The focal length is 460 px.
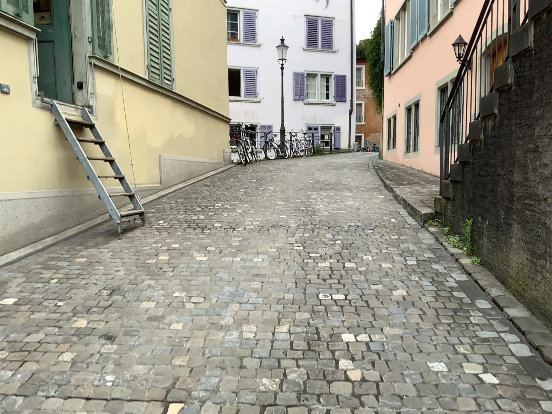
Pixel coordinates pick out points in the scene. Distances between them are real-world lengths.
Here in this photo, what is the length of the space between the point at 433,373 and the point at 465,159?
2.41m

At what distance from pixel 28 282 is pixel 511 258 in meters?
3.67

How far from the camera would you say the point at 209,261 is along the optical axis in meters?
4.12

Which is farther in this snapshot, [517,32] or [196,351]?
[517,32]

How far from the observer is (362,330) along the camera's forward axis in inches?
112

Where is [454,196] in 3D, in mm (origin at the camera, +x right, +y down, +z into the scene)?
(1810, -108, 4523)

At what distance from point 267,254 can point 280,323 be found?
140cm

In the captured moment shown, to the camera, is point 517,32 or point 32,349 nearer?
point 32,349

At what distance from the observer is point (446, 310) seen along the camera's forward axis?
3.11 meters

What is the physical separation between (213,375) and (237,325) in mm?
559

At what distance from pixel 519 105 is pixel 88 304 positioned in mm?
3275

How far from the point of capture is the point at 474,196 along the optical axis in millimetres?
3986

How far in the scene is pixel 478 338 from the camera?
2.74m

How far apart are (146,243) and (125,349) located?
215 centimetres

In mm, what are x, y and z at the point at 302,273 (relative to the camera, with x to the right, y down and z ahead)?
(251, 550, 3785)

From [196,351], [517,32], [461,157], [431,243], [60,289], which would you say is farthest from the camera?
[431,243]

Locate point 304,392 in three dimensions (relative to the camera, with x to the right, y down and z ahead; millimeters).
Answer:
(158, 896, 2219)

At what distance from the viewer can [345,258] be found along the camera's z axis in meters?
4.16

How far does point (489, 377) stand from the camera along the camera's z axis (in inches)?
92.9

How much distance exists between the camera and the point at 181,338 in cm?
272

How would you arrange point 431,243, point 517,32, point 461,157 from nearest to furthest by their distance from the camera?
1. point 517,32
2. point 461,157
3. point 431,243

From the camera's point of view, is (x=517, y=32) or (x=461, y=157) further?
(x=461, y=157)

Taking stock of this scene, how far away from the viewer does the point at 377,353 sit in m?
2.58
